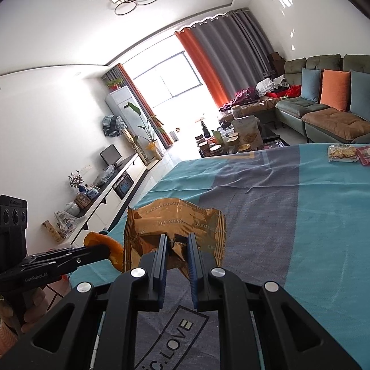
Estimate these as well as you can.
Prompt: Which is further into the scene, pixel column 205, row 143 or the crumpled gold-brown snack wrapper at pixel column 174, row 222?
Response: Pixel column 205, row 143.

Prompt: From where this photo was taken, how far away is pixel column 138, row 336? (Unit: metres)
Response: Approx. 0.138m.

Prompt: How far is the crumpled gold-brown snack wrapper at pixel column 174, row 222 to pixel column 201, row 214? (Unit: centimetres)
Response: Approx. 2.9cm.

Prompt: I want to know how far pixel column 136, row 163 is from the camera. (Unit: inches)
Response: Approx. 116.5in.

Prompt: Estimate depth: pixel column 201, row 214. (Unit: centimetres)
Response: Approx. 15.0cm.

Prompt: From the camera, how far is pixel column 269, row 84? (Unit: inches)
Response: Approx. 89.5in.

